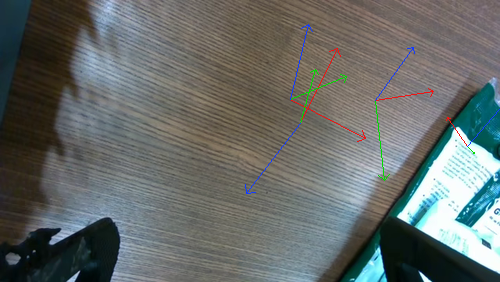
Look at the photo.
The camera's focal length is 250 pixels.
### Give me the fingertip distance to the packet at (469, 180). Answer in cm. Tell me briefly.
roughly 20.4 centimeters

